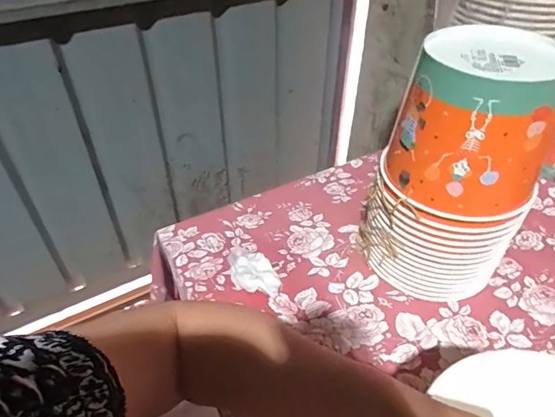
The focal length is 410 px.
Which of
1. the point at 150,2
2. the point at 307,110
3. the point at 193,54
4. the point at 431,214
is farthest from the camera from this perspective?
the point at 307,110

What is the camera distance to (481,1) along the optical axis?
49.7cm

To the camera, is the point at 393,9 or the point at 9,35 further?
the point at 393,9

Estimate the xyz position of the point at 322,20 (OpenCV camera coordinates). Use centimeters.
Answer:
(14.0, -59.1, 133.3)

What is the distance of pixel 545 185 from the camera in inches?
26.25

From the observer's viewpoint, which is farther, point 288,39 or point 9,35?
point 288,39

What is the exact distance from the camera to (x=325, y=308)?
0.482m

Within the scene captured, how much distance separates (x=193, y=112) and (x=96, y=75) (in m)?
0.287

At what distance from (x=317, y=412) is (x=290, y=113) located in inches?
50.29

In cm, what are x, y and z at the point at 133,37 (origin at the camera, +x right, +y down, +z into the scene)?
(-37.5, -44.2, 109.1)

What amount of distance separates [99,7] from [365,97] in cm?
83.5

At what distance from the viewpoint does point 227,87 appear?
1.296 metres

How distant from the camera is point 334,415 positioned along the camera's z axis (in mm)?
246

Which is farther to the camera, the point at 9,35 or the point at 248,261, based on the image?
the point at 9,35

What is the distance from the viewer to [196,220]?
1.957 feet

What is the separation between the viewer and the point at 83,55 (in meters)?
1.073

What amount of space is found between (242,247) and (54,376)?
0.345 m

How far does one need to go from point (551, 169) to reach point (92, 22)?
1020 millimetres

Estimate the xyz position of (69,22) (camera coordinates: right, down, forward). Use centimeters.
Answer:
(-48.5, -43.1, 97.7)

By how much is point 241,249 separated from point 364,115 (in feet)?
3.322

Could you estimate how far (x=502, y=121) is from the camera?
1.155 ft

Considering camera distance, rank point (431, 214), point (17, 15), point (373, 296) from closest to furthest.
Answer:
point (431, 214), point (373, 296), point (17, 15)

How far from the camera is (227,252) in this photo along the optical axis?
555 mm
